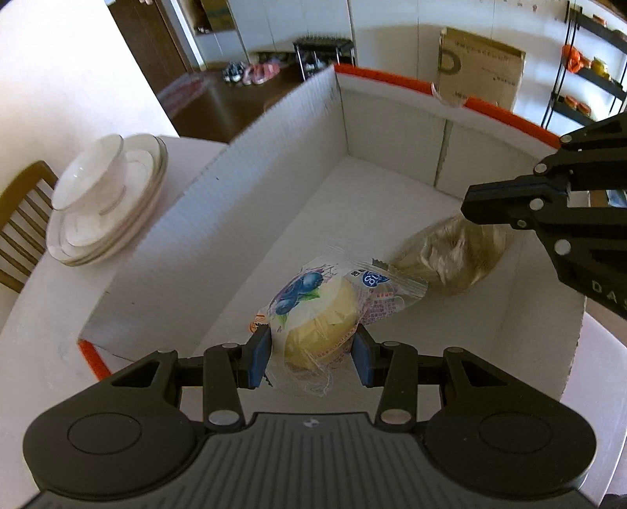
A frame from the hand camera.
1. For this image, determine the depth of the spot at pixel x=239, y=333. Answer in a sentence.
The spot at pixel x=239, y=333 lies at roughly 22.4 centimeters from the camera.
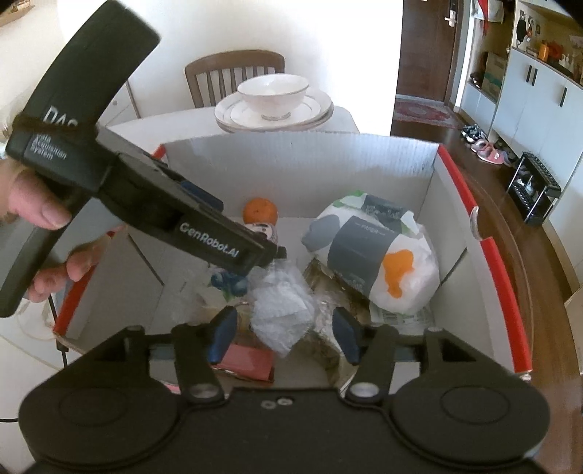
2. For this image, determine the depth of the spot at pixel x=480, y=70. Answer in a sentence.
The spot at pixel x=480, y=70 lies at roughly 164.5 centimeters from the camera.
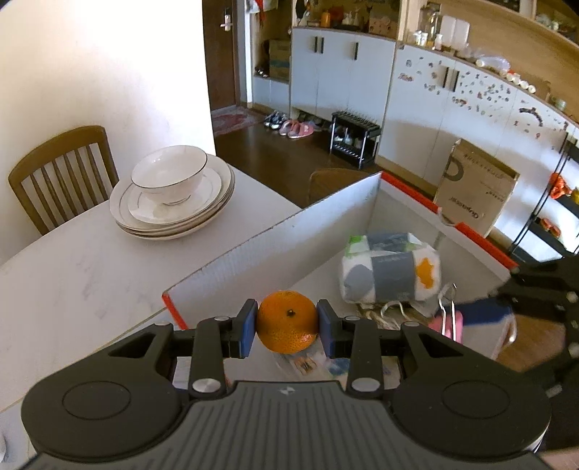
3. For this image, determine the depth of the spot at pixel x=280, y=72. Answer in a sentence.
The spot at pixel x=280, y=72 lies at roughly 223.9 centimeters from the camera.
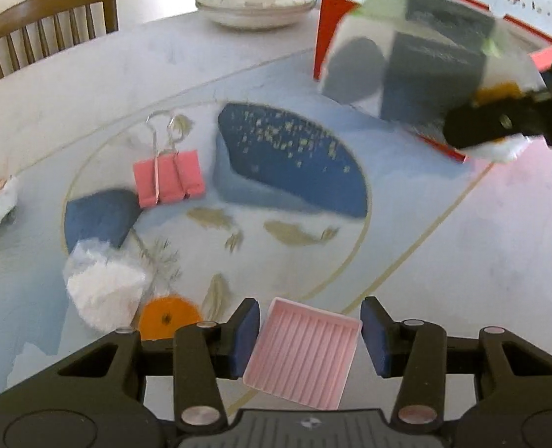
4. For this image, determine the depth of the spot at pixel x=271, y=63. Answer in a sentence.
The spot at pixel x=271, y=63 lies at roughly 44.3 centimeters from the camera.
